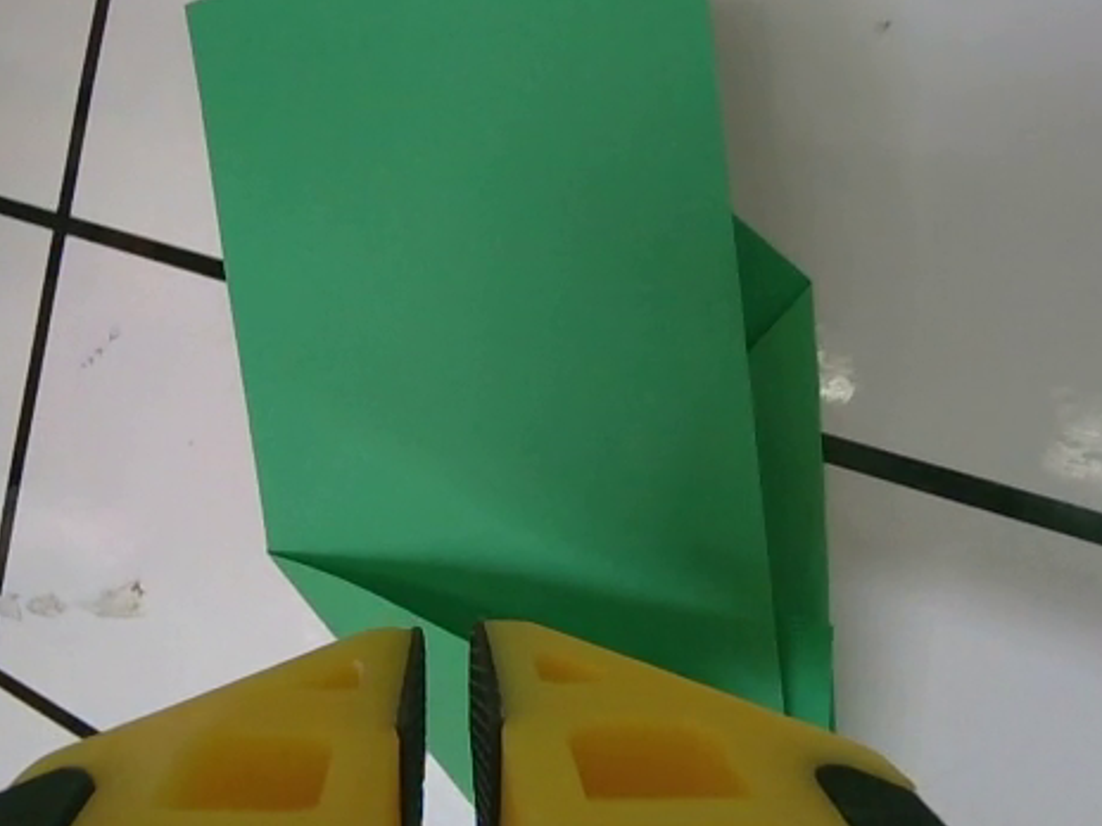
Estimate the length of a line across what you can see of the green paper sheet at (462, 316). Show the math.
Real size ≈ 8.8 cm
Endpoints: (241, 357), (779, 258)
Size in the image = sqrt((779 - 241)^2 + (357 - 258)^2) = 547 px
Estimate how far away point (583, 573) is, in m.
0.125
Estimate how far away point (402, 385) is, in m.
0.140
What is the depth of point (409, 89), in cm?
13.2
